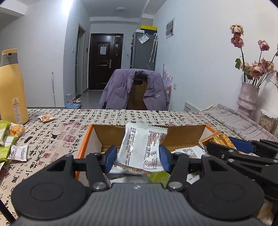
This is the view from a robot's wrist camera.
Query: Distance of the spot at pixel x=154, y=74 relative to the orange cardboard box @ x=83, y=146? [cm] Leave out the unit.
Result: 105.2
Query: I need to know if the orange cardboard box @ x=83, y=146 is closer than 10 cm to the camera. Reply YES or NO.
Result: NO.
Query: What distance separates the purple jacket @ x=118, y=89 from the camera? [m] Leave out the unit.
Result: 1.102
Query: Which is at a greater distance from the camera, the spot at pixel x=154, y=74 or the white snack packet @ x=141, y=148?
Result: spot at pixel x=154, y=74
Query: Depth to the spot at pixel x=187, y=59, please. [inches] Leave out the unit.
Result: 58.3
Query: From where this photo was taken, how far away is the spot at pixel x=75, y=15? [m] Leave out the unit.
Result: 2.077
